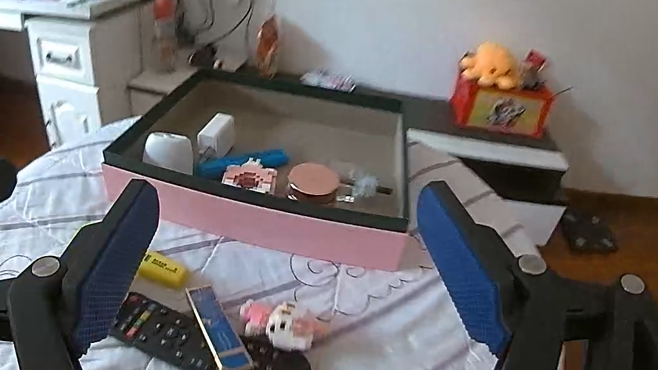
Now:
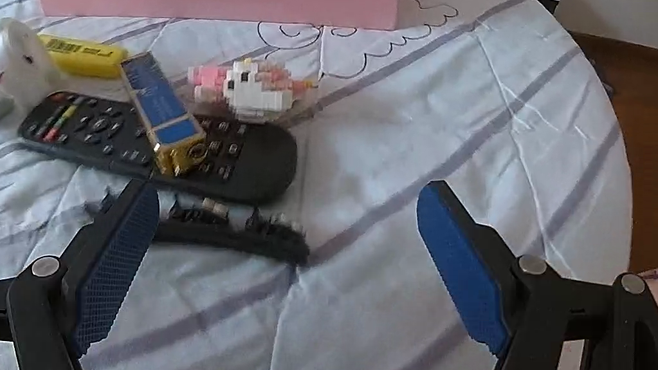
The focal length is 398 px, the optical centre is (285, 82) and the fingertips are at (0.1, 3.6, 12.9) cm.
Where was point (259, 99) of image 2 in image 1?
[290, 341]
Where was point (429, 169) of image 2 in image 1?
out of view
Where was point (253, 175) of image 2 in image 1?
out of view
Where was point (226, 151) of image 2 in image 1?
[263, 369]
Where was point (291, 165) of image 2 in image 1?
out of view
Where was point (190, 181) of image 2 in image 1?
out of view
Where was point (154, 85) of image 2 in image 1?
[216, 318]
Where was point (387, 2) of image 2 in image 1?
[392, 254]
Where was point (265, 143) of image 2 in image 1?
[290, 364]
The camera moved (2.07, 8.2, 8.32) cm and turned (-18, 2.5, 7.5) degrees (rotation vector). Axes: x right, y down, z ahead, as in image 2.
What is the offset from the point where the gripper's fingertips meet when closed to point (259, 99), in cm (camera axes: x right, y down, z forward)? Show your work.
Match in image 1: (290, 341)
Lens distortion: too large to triangulate
Estimated depth ≈ 17.0 cm
Right of the camera = (x − centre x) × depth ÷ focal length = (259 − 285) × 17.0 ÷ 398 = -1.1 cm
Down from the camera = (y − centre y) × depth ÷ focal length = (99 − 82) × 17.0 ÷ 398 = 0.7 cm
From the fingertips = (right, down, depth) − fingertips = (-1.1, 0.7, 17.0) − (0.1, 3.6, 12.9) = (-1.2, -2.9, 4.1) cm
Would the fingertips close on that exact spot? no
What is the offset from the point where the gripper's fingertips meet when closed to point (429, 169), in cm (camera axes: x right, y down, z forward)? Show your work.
Match in image 1: out of view, so can't triangulate
Estimated depth ≈ 16.7 cm
Right of the camera ≈ 6.4 cm
Down from the camera ≈ 3.9 cm
From the fingertips = (right, down, depth) − fingertips = (6.4, 3.9, 16.7) − (0.1, 3.6, 12.9) = (6.3, 0.3, 3.8) cm
Would the fingertips close on that exact spot? no
